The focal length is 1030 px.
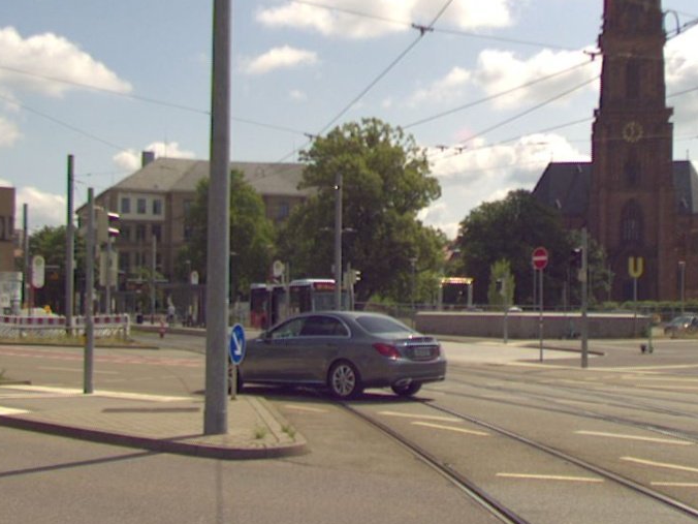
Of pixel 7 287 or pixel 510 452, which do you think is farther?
pixel 7 287

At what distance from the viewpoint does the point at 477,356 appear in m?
16.2

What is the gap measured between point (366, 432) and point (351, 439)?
786mm

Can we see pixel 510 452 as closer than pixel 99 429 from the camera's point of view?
Yes

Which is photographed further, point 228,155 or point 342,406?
point 342,406

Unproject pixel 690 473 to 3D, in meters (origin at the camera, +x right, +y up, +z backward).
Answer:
(3.09, -1.86, -9.20)

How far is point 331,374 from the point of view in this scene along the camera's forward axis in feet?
54.5

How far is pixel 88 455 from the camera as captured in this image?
34.4 ft

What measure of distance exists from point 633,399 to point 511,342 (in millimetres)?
36786

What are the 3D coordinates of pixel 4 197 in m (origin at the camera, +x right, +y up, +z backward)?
(-18.50, 3.31, -56.03)

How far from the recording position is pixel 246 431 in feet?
37.2

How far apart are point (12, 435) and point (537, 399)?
366 inches

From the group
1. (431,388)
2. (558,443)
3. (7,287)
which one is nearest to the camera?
(558,443)

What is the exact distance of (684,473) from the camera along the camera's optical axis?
9.25 m

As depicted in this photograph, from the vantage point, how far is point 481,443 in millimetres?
11250

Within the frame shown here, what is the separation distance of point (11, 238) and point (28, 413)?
1738 inches

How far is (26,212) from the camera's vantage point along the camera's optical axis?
5987 centimetres

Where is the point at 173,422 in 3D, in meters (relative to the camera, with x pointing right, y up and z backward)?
(-2.09, -1.87, -12.37)

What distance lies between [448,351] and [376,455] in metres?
5.49

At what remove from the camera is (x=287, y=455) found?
989cm

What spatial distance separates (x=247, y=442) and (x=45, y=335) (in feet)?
103

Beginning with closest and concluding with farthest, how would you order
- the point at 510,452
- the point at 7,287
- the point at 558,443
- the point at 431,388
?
the point at 510,452, the point at 558,443, the point at 431,388, the point at 7,287

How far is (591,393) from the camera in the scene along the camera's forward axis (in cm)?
1969
